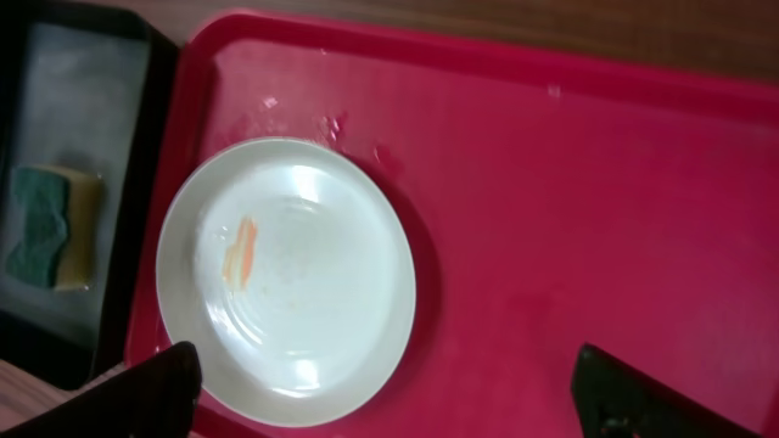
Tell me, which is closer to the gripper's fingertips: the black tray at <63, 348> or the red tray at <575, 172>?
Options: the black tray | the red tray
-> the red tray
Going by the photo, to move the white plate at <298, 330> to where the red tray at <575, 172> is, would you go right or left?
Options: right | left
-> right
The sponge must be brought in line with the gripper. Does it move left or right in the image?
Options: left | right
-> right
